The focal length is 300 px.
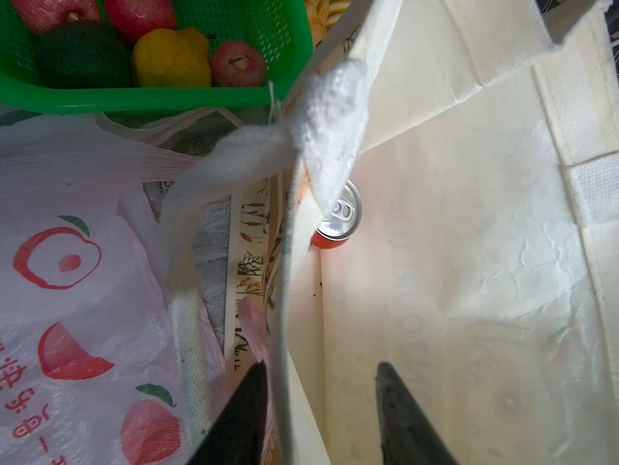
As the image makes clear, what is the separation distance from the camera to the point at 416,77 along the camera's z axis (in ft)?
0.503

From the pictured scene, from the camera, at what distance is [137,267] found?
0.299 meters

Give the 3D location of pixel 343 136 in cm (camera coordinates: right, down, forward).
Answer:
(0.9, -2.4, 7.9)

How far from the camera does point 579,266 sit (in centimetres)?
19.0

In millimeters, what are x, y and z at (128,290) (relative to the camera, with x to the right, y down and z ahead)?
(-167, 48, 295)

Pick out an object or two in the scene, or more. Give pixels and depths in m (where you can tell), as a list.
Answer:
- red soda can (336, 222)
- pink plastic bag (15, 283): 0.265 m

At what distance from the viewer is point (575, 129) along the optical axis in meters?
0.164

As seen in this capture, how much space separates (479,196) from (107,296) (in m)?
0.328

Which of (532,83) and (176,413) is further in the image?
(176,413)

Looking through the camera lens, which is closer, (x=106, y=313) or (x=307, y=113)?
(x=307, y=113)

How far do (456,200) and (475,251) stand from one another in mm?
40

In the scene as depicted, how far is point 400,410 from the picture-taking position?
0.243ft

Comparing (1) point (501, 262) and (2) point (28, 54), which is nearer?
(1) point (501, 262)

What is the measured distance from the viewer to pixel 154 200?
1.016ft

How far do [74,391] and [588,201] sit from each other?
1.318 feet

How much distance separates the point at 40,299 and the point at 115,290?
2.07 inches

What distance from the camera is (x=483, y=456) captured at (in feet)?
0.758

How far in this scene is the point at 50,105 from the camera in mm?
208
